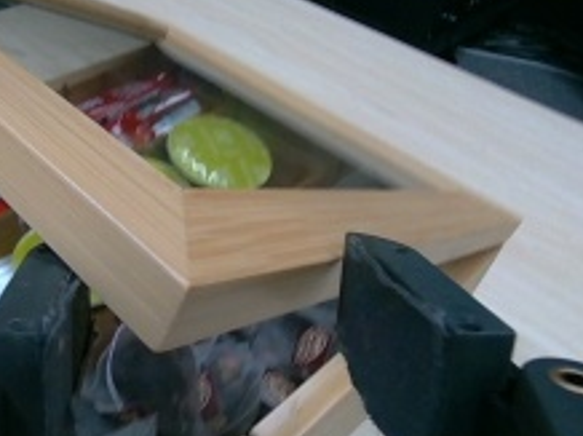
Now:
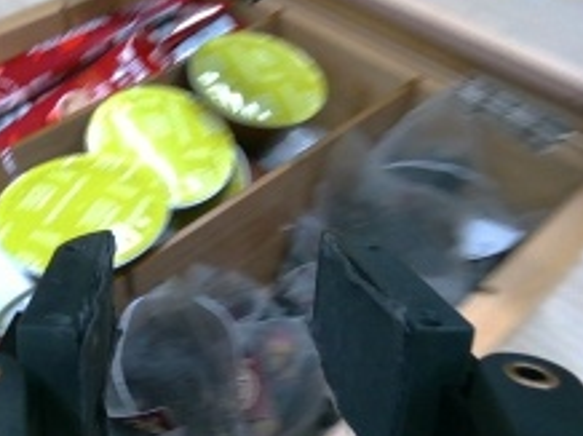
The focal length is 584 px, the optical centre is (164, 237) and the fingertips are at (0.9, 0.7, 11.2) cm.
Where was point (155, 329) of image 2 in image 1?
[136, 347]
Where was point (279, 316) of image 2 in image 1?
[229, 342]
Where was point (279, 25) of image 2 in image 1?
[236, 111]
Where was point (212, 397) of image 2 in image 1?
[179, 399]
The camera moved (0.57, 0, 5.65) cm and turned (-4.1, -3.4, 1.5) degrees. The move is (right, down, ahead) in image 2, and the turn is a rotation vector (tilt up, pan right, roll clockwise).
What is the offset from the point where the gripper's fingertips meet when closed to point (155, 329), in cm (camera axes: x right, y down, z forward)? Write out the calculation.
Match in image 1: (136, 347)
Lens distortion: small, but there's too little parallax to triangulate reliably
Depth ≈ 14.8 cm
Right of the camera = (x − centre x) × depth / focal length = (155 − 164) × 14.8 / 584 = -0.2 cm
Down from the camera = (y − centre y) × depth / focal length = (329 − 237) × 14.8 / 584 = 2.3 cm
Offset = (right, down, depth) − fingertips = (-0.2, 2.3, 14.8) − (0.9, 0.7, 11.2) = (-1.1, 1.6, 3.6) cm
Between the fingers? no
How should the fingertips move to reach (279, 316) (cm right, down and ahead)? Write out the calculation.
Match in image 1: (229, 342)
Lens distortion: small
With the camera's turn undone = (229, 342) rotated by (4.1, 3.4, -1.5) degrees = (266, 298)
Parallax in y = 298 − 316 = -18 px
Pixels from centre = 298 − 237 = 61 px
Depth = (focal length × move down − pixels from centre × move ahead) / parallax = (584 × 0 − 61 × 5.65) / (-18) = (0 − 344.65) / (-18) = -344.65 / (-18) = 19.1 cm
Right of the camera = (x − centre x) × depth / focal length = (279 − 164) × 19.1 / 584 = 3.8 cm
Down from the camera = (y − centre y) × depth / focal length = (316 − 237) × 19.1 / 584 = 2.6 cm
Offset = (right, down, depth) − fingertips = (3.8, 2.6, 19.1) − (0.9, 0.7, 11.2) = (2.9, 1.9, 7.9) cm
Between the fingers? no
